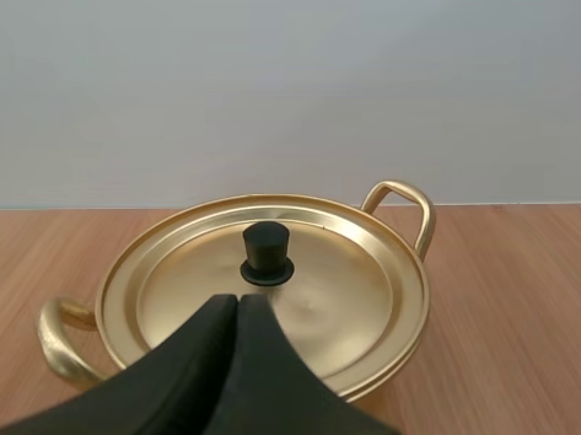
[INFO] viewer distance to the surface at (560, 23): 36.0 centimeters.
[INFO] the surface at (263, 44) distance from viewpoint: 36.8 centimeters.
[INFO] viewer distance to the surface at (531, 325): 31.6 centimeters.
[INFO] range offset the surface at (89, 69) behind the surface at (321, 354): 17.4 centimeters.
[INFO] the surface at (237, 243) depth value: 27.7 centimeters.
